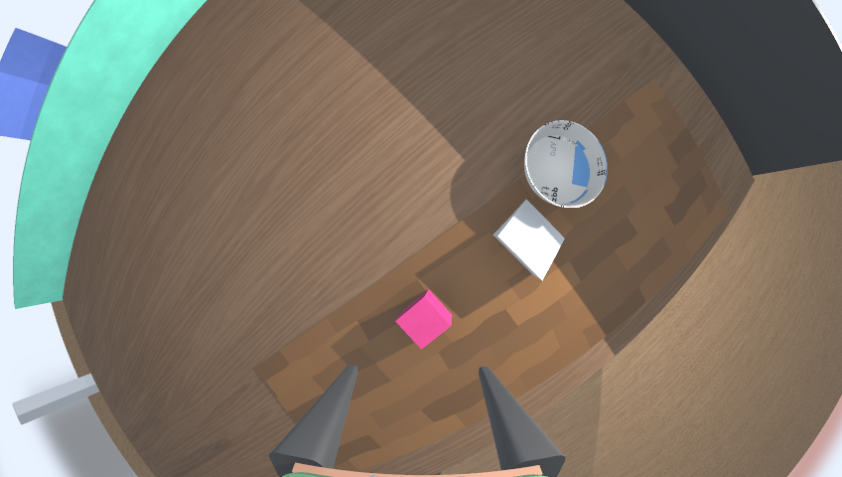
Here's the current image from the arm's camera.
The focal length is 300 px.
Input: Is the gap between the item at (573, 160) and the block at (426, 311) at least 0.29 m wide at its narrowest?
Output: No
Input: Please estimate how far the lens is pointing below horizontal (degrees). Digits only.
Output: 82
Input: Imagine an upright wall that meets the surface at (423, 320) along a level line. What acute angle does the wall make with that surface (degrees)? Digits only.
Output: 90
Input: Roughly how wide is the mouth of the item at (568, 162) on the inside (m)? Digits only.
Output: 0.08
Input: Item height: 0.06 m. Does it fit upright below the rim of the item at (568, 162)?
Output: No
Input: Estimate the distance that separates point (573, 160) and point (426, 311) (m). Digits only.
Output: 0.21
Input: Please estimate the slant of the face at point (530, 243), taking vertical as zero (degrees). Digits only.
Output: 51
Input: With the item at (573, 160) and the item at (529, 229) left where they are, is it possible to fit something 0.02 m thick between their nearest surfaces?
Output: No
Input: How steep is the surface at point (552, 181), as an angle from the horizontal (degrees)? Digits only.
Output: 0
